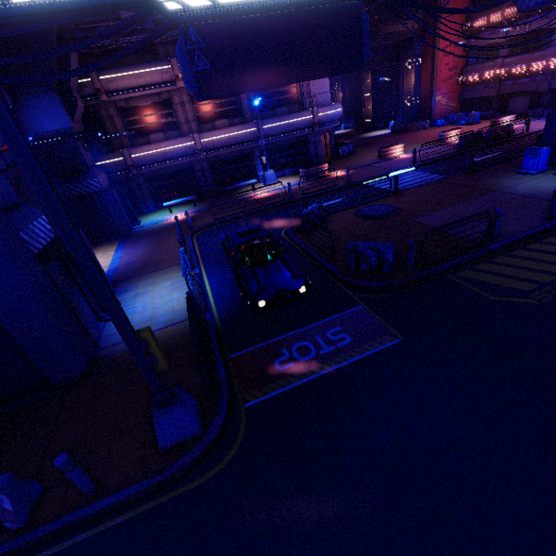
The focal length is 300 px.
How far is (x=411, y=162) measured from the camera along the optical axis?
22757 millimetres

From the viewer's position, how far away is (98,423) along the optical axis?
22.6ft

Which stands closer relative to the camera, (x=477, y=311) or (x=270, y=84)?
(x=270, y=84)

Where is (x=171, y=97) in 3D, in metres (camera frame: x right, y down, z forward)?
(-7.68, -13.03, 22.45)

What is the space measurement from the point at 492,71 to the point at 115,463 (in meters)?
43.6

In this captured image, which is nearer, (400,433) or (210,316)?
(400,433)

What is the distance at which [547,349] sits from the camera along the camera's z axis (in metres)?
6.38

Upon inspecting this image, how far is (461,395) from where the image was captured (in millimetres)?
5867

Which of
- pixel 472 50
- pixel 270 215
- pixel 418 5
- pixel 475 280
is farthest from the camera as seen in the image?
pixel 472 50

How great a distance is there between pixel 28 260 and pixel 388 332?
9.14 meters

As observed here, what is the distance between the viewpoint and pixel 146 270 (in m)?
14.2

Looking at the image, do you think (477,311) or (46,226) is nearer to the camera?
(477,311)

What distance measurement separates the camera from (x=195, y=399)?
6.73m

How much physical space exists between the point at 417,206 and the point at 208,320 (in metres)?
11.5

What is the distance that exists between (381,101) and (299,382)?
47466 millimetres

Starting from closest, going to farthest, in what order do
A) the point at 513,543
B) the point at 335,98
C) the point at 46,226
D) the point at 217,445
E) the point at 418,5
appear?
1. the point at 513,543
2. the point at 217,445
3. the point at 418,5
4. the point at 46,226
5. the point at 335,98

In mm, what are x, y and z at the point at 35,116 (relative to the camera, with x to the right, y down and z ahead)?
(-13189, -8777, 17109)

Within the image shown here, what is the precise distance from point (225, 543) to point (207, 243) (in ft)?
44.8

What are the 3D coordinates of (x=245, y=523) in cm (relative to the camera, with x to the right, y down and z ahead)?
(-51, 392, 474)

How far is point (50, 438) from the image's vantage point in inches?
268

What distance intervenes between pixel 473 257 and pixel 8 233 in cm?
1301

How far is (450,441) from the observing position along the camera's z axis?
5.17 metres

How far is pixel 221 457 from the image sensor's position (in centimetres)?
579
